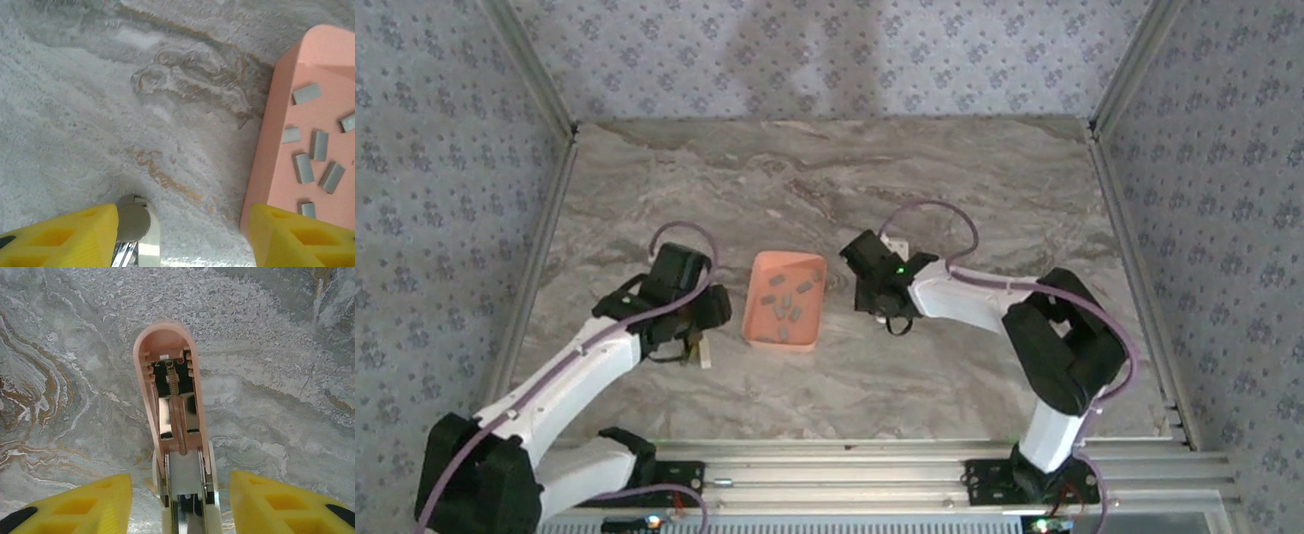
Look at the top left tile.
What's the sideways correction so the jaws line up with the salmon-pink plastic tray at (275, 139)? Answer: right by 0.066m
Alignment to the cream mini stapler at (139, 236), two components please: lateral and vertical. Answer: left by 0.029m, down by 0.052m
How far off is the salmon-pink plastic tray at (275, 139) from whoever took this picture? Answer: 0.154m
How far past the fingertips, in the pointing direction, is the cream mini stapler at (139, 236)? Answer: 0.031m
